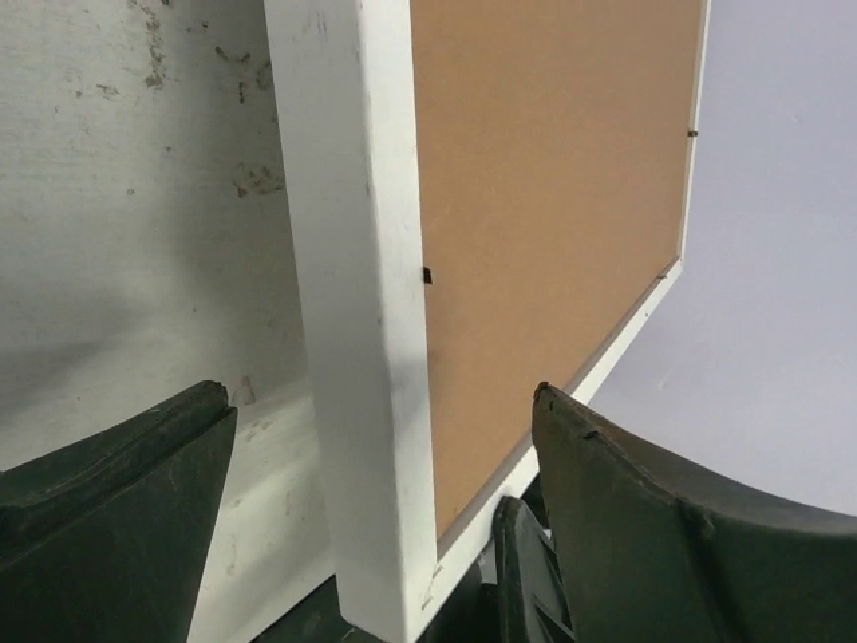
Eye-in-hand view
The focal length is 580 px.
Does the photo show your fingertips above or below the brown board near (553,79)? Below.
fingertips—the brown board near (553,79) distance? 14.1 cm.
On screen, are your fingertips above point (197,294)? No.
